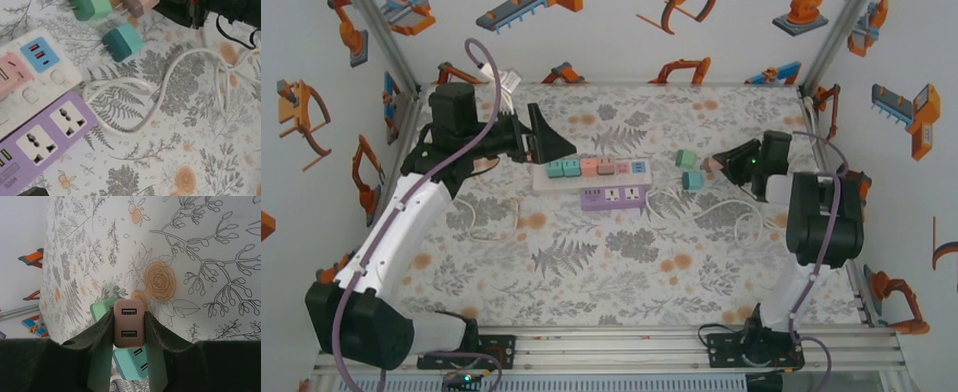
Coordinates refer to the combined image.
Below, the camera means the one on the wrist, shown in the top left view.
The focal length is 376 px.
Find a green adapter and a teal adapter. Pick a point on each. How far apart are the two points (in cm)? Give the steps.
Green adapter: pixel (91, 1), depth ≈ 48.8 cm
Teal adapter: pixel (123, 41), depth ≈ 50.6 cm
Gap in the image plane ≈ 6.3 cm
Depth gap = 50.6 - 48.8 = 1.8 cm
Distance = sqrt(gap in the image plane^2 + depth gap^2) = sqrt(6.3^2 + 1.8^2) = 6.6 cm
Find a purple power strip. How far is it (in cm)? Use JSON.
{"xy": [30, 158], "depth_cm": 38.4}
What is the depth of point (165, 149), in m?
0.54
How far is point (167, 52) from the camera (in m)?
0.59
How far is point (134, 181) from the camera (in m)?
0.49
